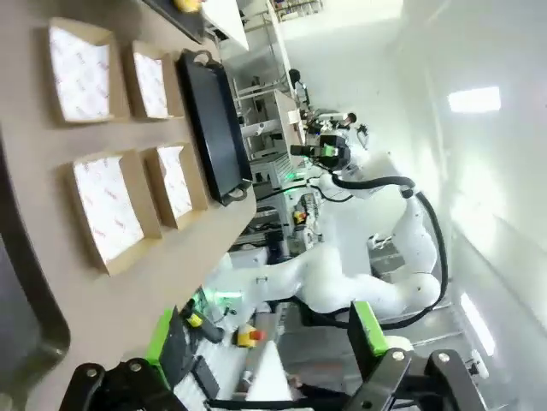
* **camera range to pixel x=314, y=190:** 2.841m
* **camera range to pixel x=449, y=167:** 3.404m
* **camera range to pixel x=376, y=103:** 4.238m
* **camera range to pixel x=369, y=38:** 3.848m
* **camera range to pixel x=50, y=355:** 0.219m
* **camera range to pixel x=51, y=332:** 0.235m
